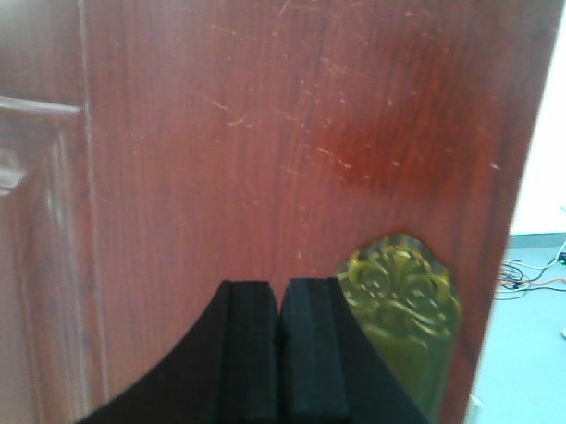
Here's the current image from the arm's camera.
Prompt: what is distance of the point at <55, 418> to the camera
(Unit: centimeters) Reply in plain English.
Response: It's roughly 28.2 cm from the lens.

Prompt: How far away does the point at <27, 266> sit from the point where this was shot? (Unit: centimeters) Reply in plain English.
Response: Around 23.4 cm.

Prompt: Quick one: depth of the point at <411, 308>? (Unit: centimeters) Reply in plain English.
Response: Depth: 17.5 cm.

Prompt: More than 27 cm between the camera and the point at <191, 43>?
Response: No.

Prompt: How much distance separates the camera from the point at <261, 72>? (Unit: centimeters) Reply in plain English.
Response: About 17.1 cm.

